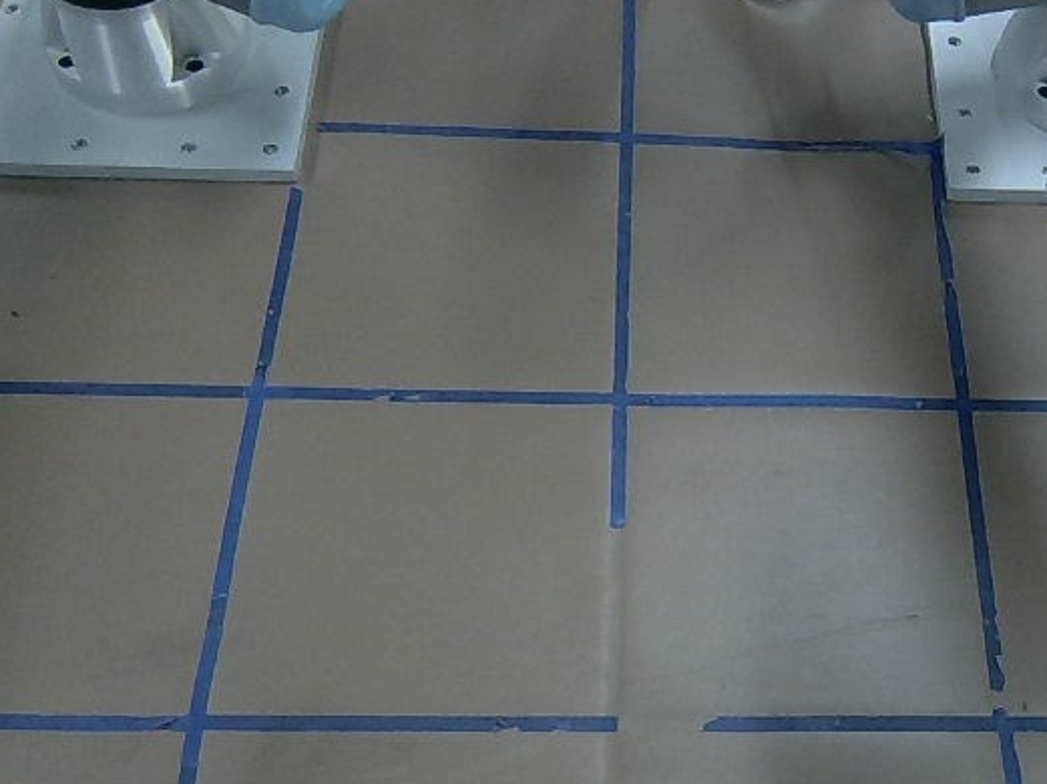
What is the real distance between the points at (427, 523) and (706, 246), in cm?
30.2
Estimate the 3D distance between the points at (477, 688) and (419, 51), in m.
0.56
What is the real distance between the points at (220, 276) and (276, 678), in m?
0.32
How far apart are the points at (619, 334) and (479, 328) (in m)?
0.10
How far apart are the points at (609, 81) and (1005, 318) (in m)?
0.37
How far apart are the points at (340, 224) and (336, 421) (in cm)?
17.6
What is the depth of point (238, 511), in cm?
91.1
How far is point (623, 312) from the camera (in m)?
1.00
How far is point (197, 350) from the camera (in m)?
0.97
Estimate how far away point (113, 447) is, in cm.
93.4
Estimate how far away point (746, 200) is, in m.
1.06
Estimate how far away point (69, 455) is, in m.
0.93
